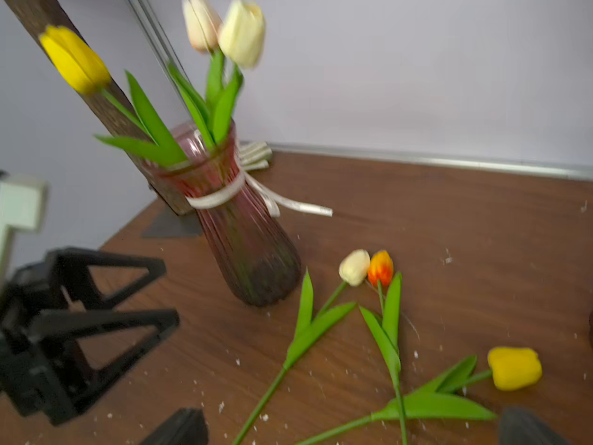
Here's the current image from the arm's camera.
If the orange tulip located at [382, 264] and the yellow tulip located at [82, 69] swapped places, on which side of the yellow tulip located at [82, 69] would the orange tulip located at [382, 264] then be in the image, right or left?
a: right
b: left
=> b: left
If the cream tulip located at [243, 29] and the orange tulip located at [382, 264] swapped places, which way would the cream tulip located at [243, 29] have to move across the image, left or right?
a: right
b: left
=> a: right
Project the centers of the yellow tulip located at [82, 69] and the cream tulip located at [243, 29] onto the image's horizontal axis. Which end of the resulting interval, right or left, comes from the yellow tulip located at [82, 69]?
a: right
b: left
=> b: left
